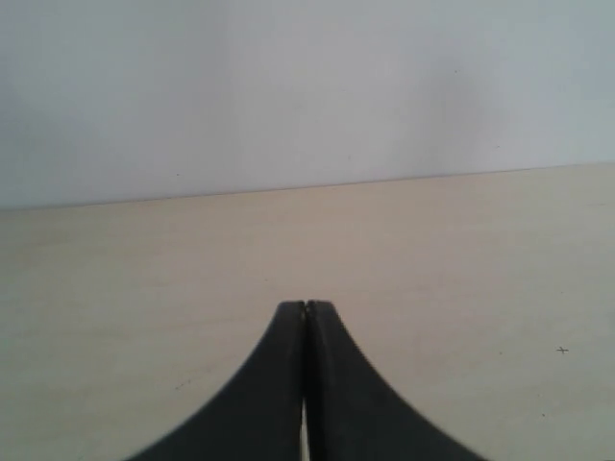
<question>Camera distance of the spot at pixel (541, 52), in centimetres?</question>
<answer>Estimated at 67.1 centimetres.</answer>
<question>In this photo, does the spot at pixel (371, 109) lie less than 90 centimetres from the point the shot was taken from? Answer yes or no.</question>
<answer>Yes</answer>
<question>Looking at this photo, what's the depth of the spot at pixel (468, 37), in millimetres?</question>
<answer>It's 642 millimetres away.</answer>
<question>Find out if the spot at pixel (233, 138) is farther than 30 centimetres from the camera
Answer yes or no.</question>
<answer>Yes</answer>
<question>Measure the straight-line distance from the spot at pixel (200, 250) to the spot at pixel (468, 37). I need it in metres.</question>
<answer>Approximately 0.450 metres.</answer>
